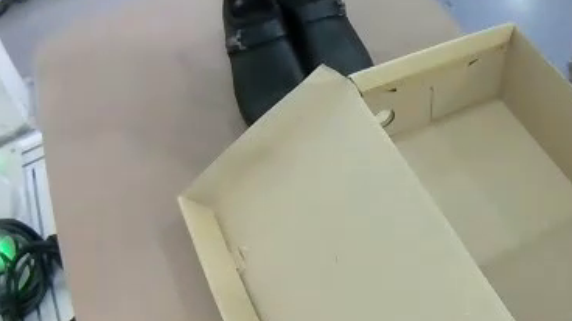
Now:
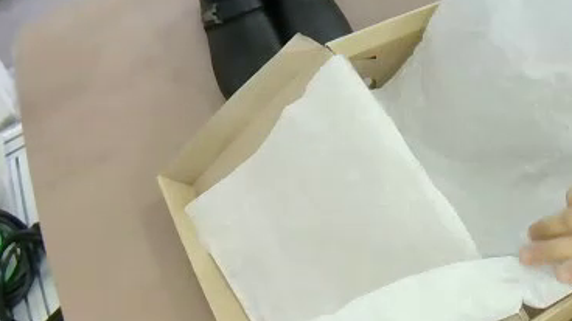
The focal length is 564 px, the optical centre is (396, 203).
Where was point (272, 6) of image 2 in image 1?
[296, 35]
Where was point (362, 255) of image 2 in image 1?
[378, 282]
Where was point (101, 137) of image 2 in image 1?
[122, 154]
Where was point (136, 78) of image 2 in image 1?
[157, 98]
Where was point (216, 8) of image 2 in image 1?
[241, 34]
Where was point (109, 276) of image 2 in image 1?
[126, 292]
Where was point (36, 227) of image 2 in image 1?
[52, 239]
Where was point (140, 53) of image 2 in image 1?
[163, 73]
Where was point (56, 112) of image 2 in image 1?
[77, 127]
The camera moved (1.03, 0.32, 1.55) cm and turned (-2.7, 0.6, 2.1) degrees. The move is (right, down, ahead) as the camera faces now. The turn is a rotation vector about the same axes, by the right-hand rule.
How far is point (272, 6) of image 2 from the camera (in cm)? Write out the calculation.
In image 1: (296, 35)
Lens distortion: too large to triangulate
Depth by eye: about 64.9 cm
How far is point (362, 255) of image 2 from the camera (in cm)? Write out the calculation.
In image 1: (378, 282)
Lens distortion: small
With the camera's turn undone = (378, 282) rotated by (2.7, -0.6, -2.1) degrees = (375, 256)
Disparity in x = 375 - 362 = 13 px
Pixels from centre = 375 - 396 = -21 px
Depth = (focal length * move right - pixels from centre * move ahead) / disparity = (564 * 1.03 - (-21) * 1.55) / 13 = (580.92 - (-32.55)) / 13 = 613.47 / 13 = 47.2 cm
